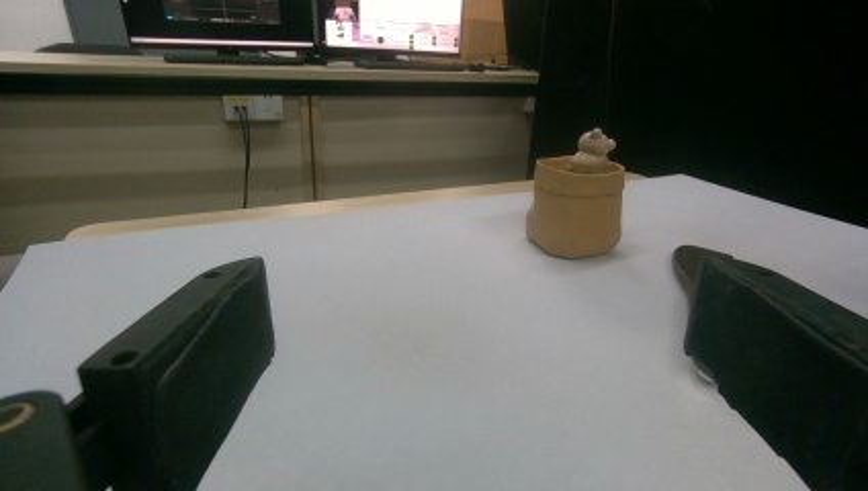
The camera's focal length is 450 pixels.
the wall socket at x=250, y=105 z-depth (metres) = 1.332
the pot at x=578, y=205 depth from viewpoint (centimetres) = 36.7
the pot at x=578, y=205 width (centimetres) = 7.5
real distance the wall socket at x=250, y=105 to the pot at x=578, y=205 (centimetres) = 123.9
